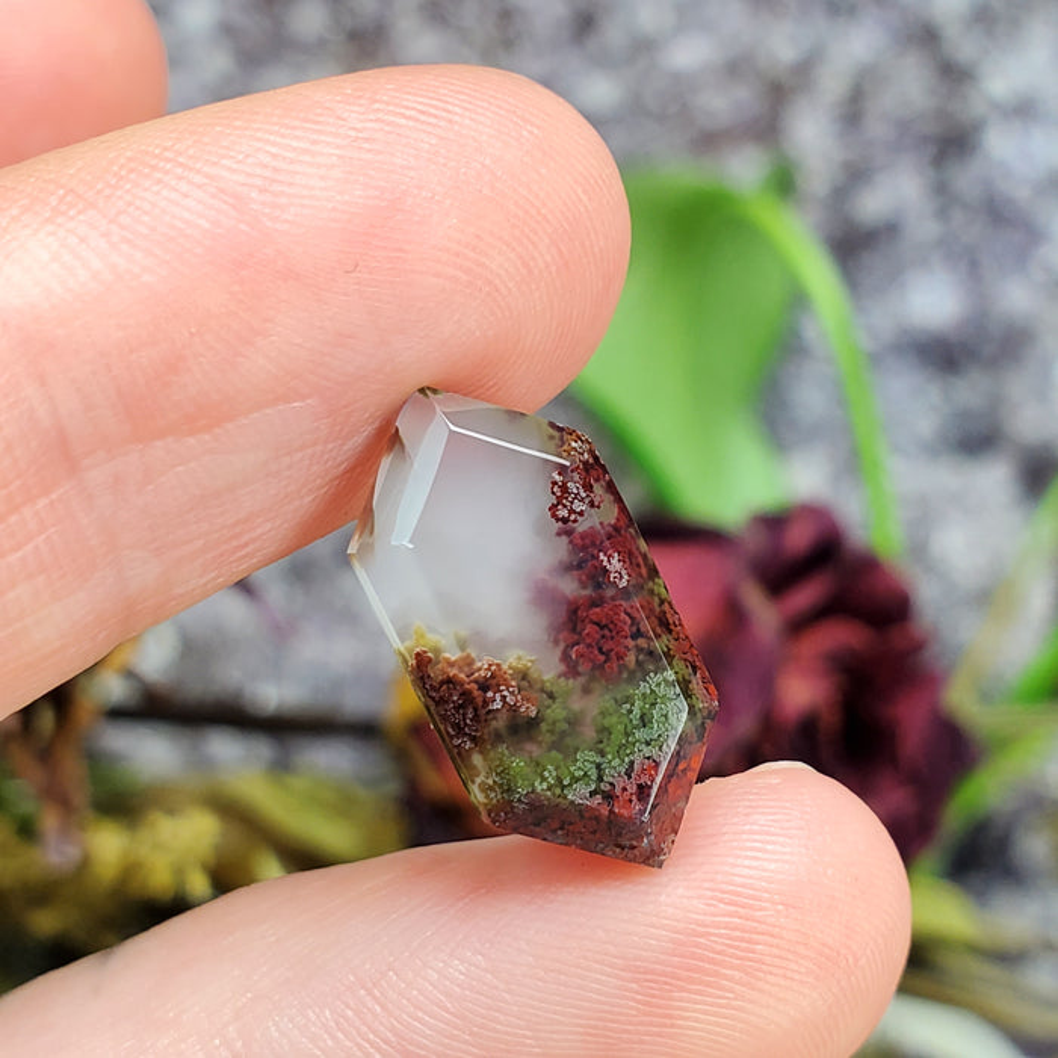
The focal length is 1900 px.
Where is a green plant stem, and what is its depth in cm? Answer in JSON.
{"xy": [845, 357], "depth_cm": 13.2}
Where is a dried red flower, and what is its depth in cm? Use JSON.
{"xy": [816, 662], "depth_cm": 12.2}
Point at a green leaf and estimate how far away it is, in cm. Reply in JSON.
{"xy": [723, 349], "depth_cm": 14.8}
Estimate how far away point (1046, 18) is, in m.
0.156
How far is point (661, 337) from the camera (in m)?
0.145
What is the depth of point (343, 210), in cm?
9.7
